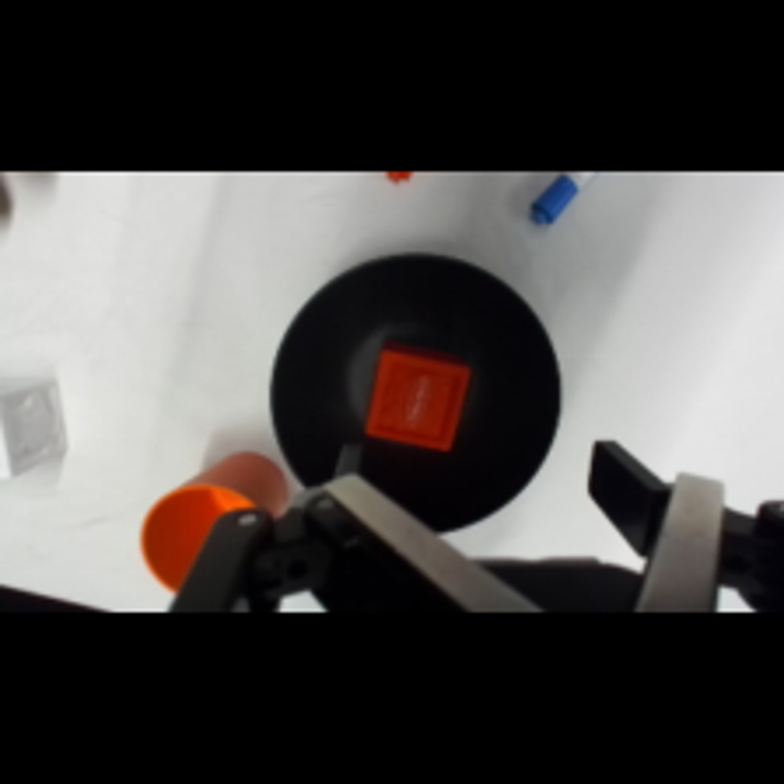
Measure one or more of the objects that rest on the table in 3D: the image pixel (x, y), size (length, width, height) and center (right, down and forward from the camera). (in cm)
1. black bowl: [327, 358]; [17.3, 15.9, 6.0]; [1.8, -0.4, 28.6] cm

